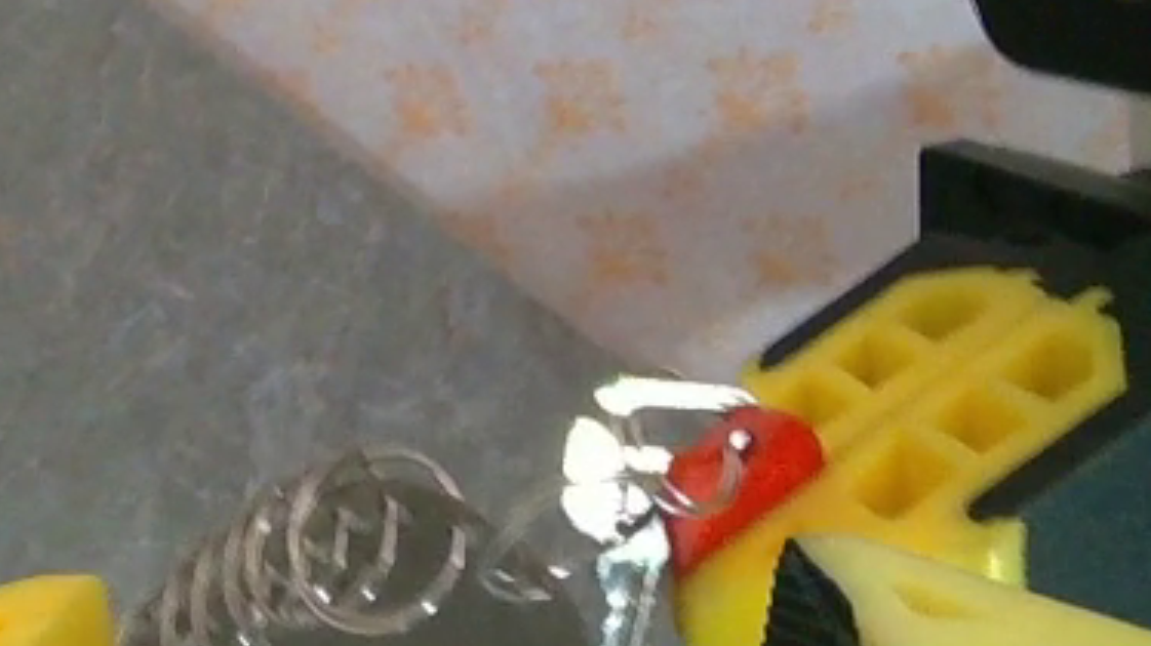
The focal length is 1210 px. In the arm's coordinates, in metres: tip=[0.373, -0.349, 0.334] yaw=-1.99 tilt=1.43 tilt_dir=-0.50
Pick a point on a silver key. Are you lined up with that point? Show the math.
Silver key: pixel (635, 564)
Where the gripper would land if lowered vertically: below the image
Offset right in the image ≈ 0.040 m
Offset up in the image ≈ 0.033 m
Image right, in the arm's axes = (cos(yaw), sin(yaw)) = (cos(-1.99), sin(-1.99)) = (-0.407, -0.913)
Image up, in the arm's axes = (-sin(yaw), cos(yaw)) = (0.913, -0.407)
Move = offset right * image right + offset up * image up = 0.040 * (-0.407, -0.913) + 0.033 * (0.913, -0.407) = (0.014, -0.050) m
New position = tip + move = (0.373, -0.349) + (0.014, -0.050) = (0.387, -0.399) m
Distance to move = sqrt(0.014^2 + (-0.050)^2) = 0.052 m
Lined up (within 0.02 m)? 0.052 >= 0.02, so no
